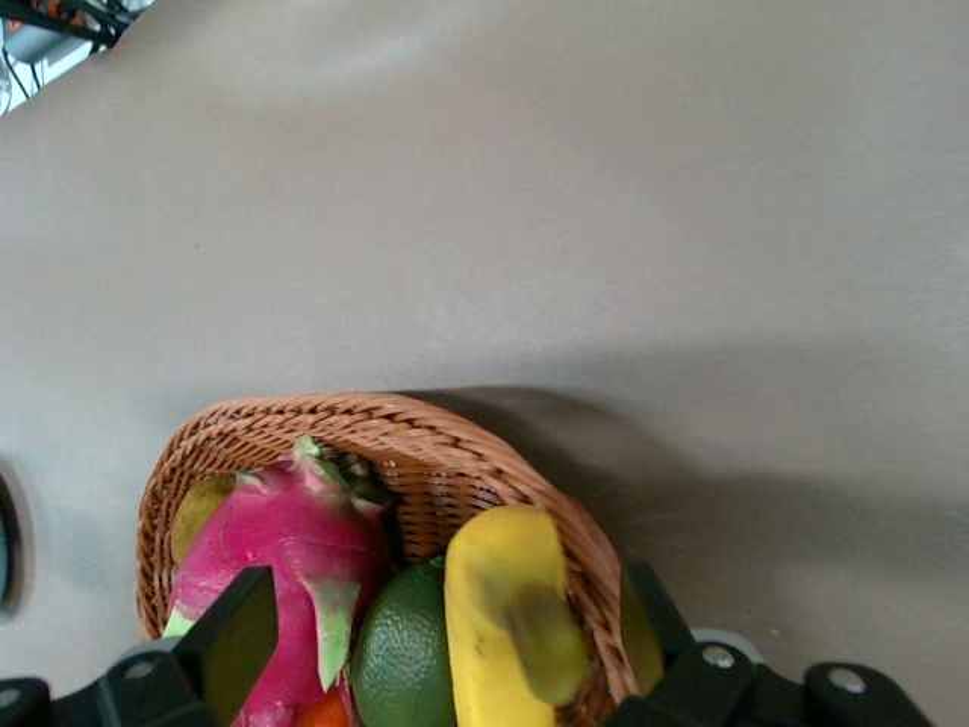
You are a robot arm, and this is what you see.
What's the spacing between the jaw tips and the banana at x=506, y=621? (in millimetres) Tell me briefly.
Distance from the claw tips to the banana at x=506, y=621 is estimated at 25 millimetres.
